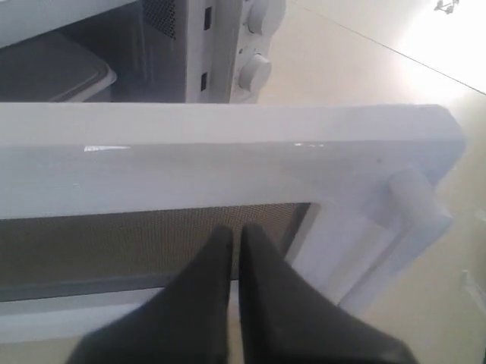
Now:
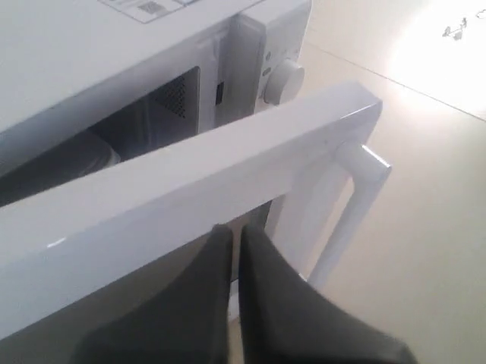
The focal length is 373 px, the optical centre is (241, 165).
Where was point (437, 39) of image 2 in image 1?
[430, 13]
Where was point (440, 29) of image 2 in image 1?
[433, 4]
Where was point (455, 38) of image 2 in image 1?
[446, 11]
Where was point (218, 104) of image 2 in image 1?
[206, 30]
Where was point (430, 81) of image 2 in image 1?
[417, 48]
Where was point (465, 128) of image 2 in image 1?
[445, 91]
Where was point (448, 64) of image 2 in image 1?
[437, 34]
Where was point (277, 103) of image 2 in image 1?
[260, 32]
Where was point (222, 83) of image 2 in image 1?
[210, 9]
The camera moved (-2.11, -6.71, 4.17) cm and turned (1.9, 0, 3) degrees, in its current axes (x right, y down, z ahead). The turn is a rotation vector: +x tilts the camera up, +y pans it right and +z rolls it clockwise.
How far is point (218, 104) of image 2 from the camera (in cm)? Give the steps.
In image 1: (206, 30)
Lens distortion: small
With the camera's turn undone = (206, 30) rotated by (-1.9, 0, -3) degrees = (200, 46)
Shift in y = 46 - 104 = -58 px
Pixels from centre = 46 - 165 = -119 px
Depth = (focal length · move down - pixels from centre · move ahead) / shift = (373 · (-6.71) - (-119) · 4.17) / (-58) = (-2502.83 - (-496.23)) / (-58) = -2006.6 / (-58) = 34.6 cm
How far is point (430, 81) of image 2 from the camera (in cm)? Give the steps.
In image 1: (417, 48)
Lens distortion: small
With the camera's turn undone = (417, 48) rotated by (-1.9, 0, -3) degrees = (409, 53)
Shift in y = 53 - 81 = -28 px
Pixels from centre = 53 - 165 = -112 px
Depth = (focal length · move down - pixels from centre · move ahead) / shift = (373 · (-6.71) - (-112) · 4.17) / (-28) = (-2502.83 - (-467.04)) / (-28) = -2035.79 / (-28) = 72.7 cm
